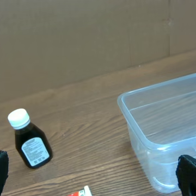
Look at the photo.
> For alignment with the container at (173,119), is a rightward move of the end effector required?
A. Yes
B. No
A
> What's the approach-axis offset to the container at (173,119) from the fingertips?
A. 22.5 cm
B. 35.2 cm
A
